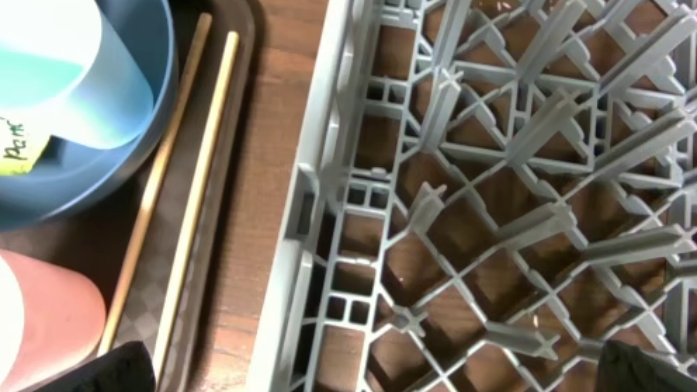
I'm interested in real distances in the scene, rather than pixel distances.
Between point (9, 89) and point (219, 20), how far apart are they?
0.130 m

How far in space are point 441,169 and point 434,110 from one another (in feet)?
0.200

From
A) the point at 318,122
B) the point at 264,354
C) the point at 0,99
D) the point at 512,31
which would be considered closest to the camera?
the point at 264,354

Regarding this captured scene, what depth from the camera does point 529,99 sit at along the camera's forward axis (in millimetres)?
282

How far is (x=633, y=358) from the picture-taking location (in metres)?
0.081

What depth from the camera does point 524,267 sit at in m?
0.257

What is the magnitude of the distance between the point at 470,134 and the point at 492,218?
0.185ft

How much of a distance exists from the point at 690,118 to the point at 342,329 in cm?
20.0

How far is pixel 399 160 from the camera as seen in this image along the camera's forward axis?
276 mm

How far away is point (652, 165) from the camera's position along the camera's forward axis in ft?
0.906

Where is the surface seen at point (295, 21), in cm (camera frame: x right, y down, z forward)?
(-3.5, -11.8, 31.6)

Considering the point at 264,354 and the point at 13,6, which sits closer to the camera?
the point at 264,354

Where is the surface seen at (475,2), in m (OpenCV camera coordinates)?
(0.087, -0.132, 0.312)

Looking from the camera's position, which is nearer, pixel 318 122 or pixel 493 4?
pixel 318 122

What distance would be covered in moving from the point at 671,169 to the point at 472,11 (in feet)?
0.510

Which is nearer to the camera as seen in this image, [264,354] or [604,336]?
[264,354]

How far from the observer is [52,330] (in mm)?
212

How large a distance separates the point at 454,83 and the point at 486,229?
10.9cm

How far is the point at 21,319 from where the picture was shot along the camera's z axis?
19.0 cm

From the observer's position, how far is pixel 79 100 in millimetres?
229

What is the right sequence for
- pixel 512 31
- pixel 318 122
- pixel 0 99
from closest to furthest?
pixel 318 122
pixel 0 99
pixel 512 31

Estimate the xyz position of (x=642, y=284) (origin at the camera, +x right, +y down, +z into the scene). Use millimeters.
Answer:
(177, 53, 264)

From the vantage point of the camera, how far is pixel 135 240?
0.915ft
